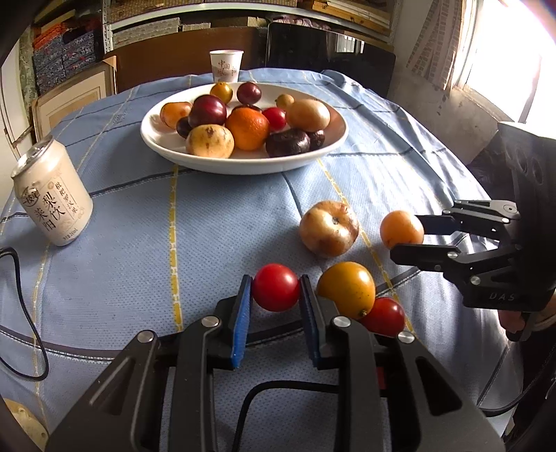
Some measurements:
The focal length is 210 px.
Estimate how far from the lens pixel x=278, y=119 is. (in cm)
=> about 23.1 cm
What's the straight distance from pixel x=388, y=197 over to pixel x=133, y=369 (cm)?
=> about 25.6 cm
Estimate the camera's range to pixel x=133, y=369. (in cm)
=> about 5.0 cm
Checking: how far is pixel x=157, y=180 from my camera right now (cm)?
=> about 18.8 cm
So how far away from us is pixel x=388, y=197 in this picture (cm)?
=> about 21.5 cm
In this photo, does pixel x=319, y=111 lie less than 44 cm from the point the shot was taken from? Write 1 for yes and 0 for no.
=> 1
